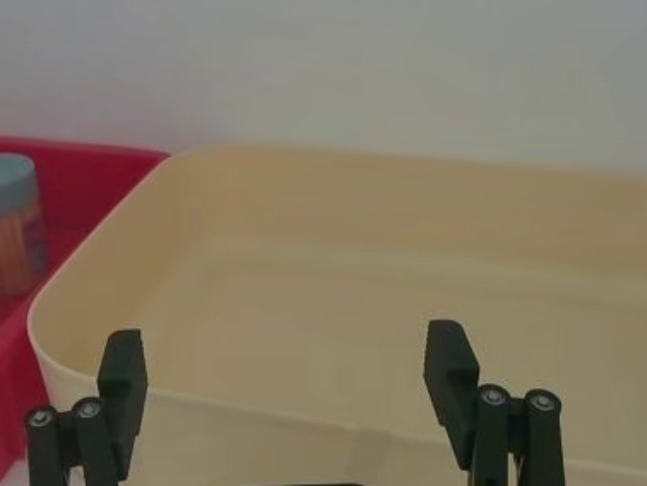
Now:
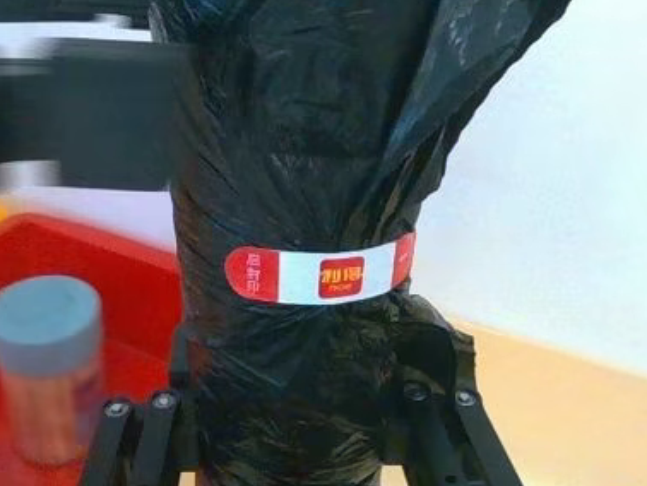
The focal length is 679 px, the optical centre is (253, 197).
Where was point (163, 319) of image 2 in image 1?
[82, 194]
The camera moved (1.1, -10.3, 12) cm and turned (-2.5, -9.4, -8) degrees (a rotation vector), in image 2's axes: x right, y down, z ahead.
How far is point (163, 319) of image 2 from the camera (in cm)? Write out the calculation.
In image 1: (82, 194)
Lens distortion: small
Without the rotation = (82, 194) rotated by (2.5, 9.4, 8) degrees = (200, 149)
Shift in y = 149 - 319 = -170 px
Pixels from centre = 149 - 197 = -48 px
Depth = (focal length × move down - pixels from centre × move ahead) / shift = (679 × (-10.3) - (-48) × 12) / (-170) = (-6993.7 - (-576)) / (-170) = -6417.7 / (-170) = 37.8 cm
